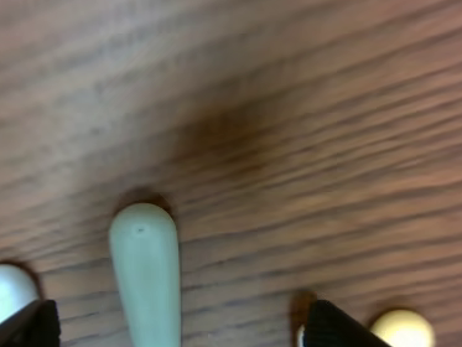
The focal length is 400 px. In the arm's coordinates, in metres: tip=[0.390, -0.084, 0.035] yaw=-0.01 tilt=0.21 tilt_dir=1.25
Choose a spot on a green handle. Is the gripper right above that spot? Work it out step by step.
Green handle: at (145, 289)
Going straight down, the gripper lands at: (166, 251)
Gap right in the image ≈ -0.008 m
Gap up in the image ≈ -0.013 m
Image right, in the arm's axes = (cos(yaw), sin(yaw)) = (cos(-0.01), sin(-0.01)) = (1.000, -0.010)
Image up, in the arm's axes = (-sin(yaw), cos(yaw)) = (0.010, 1.000)
Move = gap right * image right + gap up * image up = -0.008 * (1.000, -0.010) + (-0.013) * (0.010, 1.000) = (-0.008, -0.013) m
Goal = tip + move = (0.390, -0.084) + (-0.008, -0.013) = (0.382, -0.097) m
Distance to move = sqrt((-0.008)^2 + (-0.013)^2) = 0.015 m
Lined up (within 0.02 m)? 0.015 < 0.02, so yes
